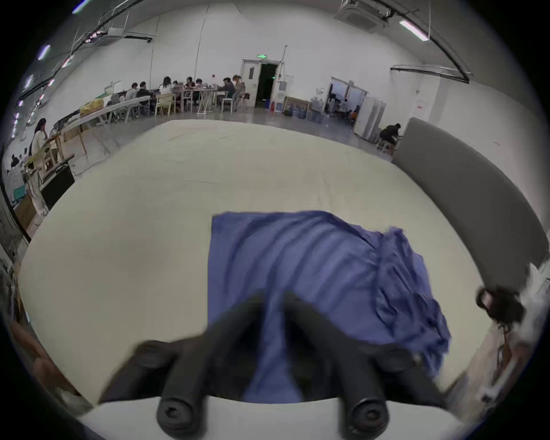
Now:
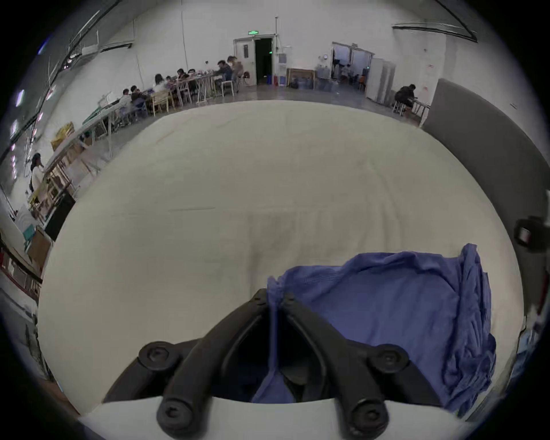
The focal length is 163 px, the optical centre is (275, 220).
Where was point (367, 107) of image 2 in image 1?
[352, 141]
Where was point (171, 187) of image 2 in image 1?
[184, 169]
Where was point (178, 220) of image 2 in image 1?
[189, 186]
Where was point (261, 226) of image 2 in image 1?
[242, 195]
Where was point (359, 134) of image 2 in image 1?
[324, 157]
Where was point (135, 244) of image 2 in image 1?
[154, 196]
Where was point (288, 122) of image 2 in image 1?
[272, 143]
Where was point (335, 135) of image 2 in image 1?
[304, 156]
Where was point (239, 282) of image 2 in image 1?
[225, 217]
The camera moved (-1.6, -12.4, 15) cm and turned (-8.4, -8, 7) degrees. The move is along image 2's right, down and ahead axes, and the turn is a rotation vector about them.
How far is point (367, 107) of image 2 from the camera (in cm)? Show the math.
Same point in image 1: (352, 141)
Lens distortion: too large to triangulate
Depth ≈ 352.9 cm
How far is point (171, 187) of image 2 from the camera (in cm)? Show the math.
Same point in image 1: (184, 169)
Lens distortion: too large to triangulate
Depth ≈ 31.3 cm
